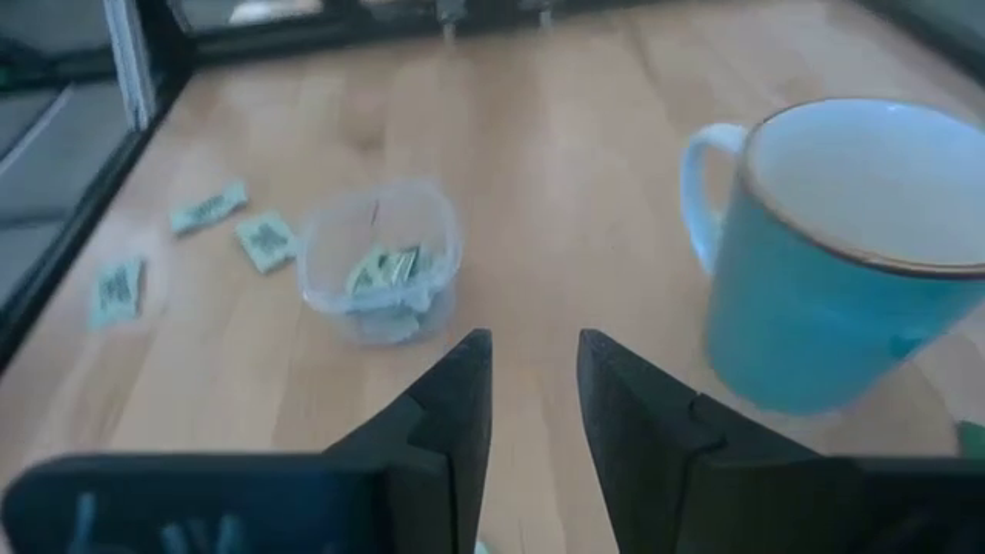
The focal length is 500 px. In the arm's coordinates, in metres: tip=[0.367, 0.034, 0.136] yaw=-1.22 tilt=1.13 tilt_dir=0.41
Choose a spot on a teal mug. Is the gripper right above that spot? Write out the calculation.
Teal mug: at (839, 253)
Where the gripper would land: (556, 551)
Gap right in the image ~ 0.095 m
Gap up in the image ~ 0.050 m
Image right, in the arm's axes = (cos(yaw), sin(yaw)) = (cos(-1.22), sin(-1.22)) = (0.344, -0.939)
Image up, in the arm's axes = (-sin(yaw), cos(yaw)) = (0.939, 0.344)
Move = gap right * image right + gap up * image up = 0.095 * (0.344, -0.939) + 0.050 * (0.939, 0.344) = (0.080, -0.072) m
New position = tip + move = (0.367, 0.034) + (0.080, -0.072) = (0.447, -0.038) m
Length of the move = sqrt(0.080**2 + (-0.072)**2) = 0.108 m
Lined up (within 0.02 m)? 0.108 >= 0.02, so no
